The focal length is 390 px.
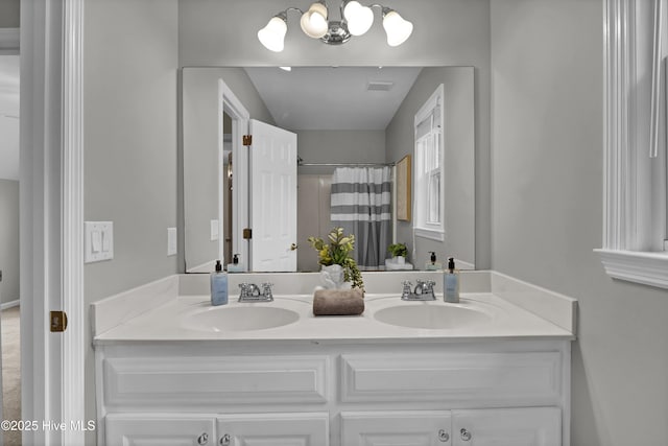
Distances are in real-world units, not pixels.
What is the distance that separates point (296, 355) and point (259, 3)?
157cm

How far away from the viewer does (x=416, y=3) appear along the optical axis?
1838mm

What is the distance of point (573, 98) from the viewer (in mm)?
1203

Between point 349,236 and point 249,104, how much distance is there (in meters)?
0.77

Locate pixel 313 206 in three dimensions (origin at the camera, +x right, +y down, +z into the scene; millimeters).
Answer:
(-95, -78, 1844)

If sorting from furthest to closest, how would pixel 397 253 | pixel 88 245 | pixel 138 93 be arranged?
1. pixel 397 253
2. pixel 138 93
3. pixel 88 245

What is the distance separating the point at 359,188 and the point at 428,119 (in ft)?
1.49

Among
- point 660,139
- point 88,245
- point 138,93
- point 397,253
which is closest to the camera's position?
point 660,139

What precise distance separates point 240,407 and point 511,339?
0.85 m

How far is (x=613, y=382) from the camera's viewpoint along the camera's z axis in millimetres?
1051

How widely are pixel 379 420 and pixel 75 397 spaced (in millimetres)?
871

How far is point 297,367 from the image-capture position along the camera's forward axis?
1.20 m

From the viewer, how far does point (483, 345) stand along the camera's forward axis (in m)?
1.21

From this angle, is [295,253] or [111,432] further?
[295,253]

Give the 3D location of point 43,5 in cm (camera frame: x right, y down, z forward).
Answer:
(-78, -58, 106)

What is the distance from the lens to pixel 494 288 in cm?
180

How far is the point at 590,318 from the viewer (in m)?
1.14

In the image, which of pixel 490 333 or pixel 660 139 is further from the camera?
pixel 490 333

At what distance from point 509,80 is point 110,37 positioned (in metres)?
1.50

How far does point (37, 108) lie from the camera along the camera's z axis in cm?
105

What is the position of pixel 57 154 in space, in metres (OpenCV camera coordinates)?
(-0.74, -0.18, 1.05)

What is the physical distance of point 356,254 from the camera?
185 cm

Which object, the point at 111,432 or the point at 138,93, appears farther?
the point at 138,93
